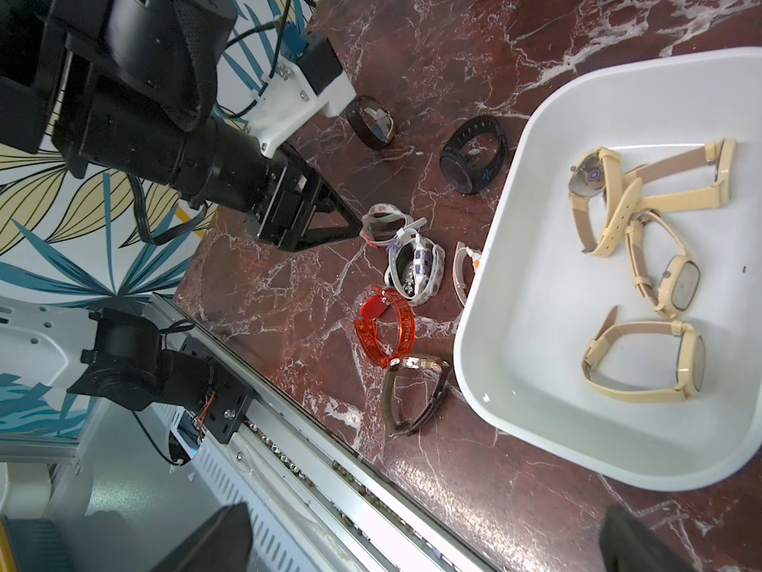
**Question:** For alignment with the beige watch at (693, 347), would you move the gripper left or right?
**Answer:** right

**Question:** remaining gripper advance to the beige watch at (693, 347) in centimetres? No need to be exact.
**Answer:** 12

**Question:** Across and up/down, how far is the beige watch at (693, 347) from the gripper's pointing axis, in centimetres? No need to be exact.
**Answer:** right: 16 / down: 2

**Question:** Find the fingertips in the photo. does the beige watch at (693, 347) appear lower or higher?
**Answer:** higher

